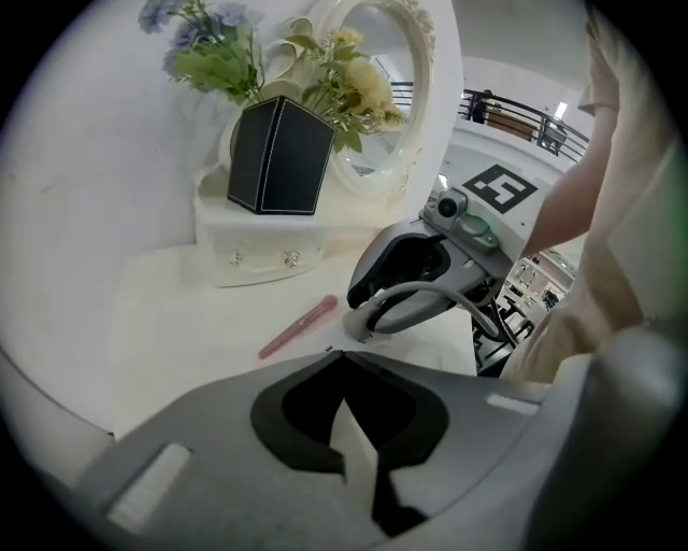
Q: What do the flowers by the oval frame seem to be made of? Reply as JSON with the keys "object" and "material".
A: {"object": "flowers", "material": "fabric or plastic (they look artificial)"}
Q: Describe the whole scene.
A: A wide-angle view from a gripper shows a white dressing table with an ornate oval mirror, flowers, a black box and a slim pink item. A second grey gripper with a black and white square marker is over the table, and a person in light clothing stands at the right. A railing can be seen in the background.
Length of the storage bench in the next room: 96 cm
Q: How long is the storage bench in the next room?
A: The storage bench in the next room is 96 cm long.
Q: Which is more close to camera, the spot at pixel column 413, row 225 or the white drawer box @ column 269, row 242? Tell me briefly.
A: The spot at pixel column 413, row 225 is the nearer one.
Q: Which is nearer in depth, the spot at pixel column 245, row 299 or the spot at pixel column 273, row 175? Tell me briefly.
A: Going with the spot at pixel column 273, row 175.
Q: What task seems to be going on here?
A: Someone seems to be using hand-held grippers to handle or arrange items on a white dressing table.
